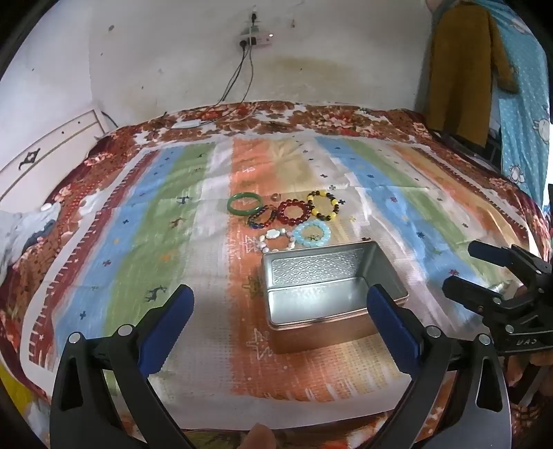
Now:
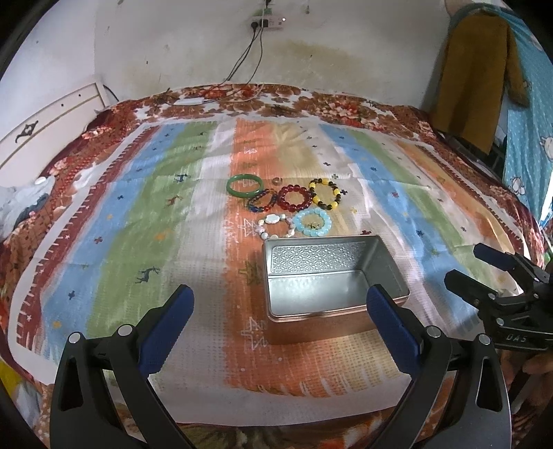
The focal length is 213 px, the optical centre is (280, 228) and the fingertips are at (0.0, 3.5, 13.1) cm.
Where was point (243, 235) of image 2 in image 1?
[245, 251]
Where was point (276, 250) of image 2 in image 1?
[276, 263]
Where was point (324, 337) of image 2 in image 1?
[328, 343]
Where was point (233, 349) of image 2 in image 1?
[239, 359]
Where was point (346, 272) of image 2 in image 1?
[347, 279]
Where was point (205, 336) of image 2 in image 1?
[212, 348]
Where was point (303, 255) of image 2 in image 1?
[302, 266]
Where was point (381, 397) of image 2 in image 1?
[387, 399]
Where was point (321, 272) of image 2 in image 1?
[322, 281]
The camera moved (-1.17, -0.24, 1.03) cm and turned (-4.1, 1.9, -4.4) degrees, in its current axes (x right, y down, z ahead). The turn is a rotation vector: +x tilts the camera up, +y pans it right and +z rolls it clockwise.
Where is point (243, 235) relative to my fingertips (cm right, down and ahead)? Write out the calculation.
Match in image 1: (245, 251)
Lens distortion: small
Without the rotation = (245, 251) rotated by (4.1, -1.9, 4.4) degrees = (237, 233)
Parallax in x = 237 - 243 = -6 px, too small to triangulate
Depth ~ 31.1 cm
Right of the camera = (x - centre x) * depth / focal length = (243 - 280) * 31.1 / 213 = -5.4 cm
Down from the camera = (y - centre y) * depth / focal length = (235 - 228) * 31.1 / 213 = 1.0 cm
Offset = (right, down, depth) - fingertips = (-5.4, 1.0, 31.1) - (0.0, 3.5, 13.1) = (-5.4, -2.5, 18.0) cm
Would the fingertips close on that exact spot? no
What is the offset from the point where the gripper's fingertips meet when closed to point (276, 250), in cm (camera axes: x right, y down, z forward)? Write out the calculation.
Match in image 1: (276, 263)
Lens distortion: small
Without the rotation = (276, 263) rotated by (4.1, -1.9, 4.4) degrees = (267, 247)
Parallax in x = 267 - 276 = -9 px, too small to triangulate
Depth ~ 22.9 cm
Right of the camera = (x - centre x) * depth / focal length = (276 - 280) * 22.9 / 213 = -0.4 cm
Down from the camera = (y - centre y) * depth / focal length = (250 - 228) * 22.9 / 213 = 2.4 cm
Offset = (right, down, depth) - fingertips = (-0.4, 2.4, 22.9) - (0.0, 3.5, 13.1) = (-0.4, -1.1, 9.8) cm
Would the fingertips close on that exact spot? no
